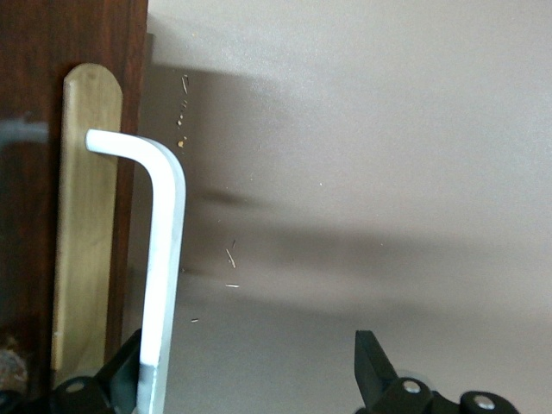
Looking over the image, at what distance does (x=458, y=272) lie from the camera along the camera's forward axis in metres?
0.270

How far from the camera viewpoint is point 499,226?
26.2 centimetres

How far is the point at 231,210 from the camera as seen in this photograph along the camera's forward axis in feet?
0.898

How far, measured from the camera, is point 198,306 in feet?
0.949

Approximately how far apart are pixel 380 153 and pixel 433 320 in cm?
14.7

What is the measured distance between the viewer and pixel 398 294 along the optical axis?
0.276 meters

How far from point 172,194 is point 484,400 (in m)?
0.113

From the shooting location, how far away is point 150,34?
0.834ft

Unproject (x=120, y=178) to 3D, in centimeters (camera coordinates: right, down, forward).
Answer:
(-7.7, -1.6, 16.3)

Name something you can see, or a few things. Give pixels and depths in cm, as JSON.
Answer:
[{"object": "white handle", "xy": [163, 260], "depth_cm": 11.7}]

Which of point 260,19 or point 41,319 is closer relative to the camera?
point 41,319

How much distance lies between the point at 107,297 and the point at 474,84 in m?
0.276

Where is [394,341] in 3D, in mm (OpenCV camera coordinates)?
(99, 112, 283)

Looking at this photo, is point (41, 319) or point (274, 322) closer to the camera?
point (41, 319)

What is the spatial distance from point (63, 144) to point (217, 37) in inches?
6.98

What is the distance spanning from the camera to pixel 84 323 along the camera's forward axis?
13.6 cm

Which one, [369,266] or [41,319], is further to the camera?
[369,266]

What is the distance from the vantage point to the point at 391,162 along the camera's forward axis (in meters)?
0.260
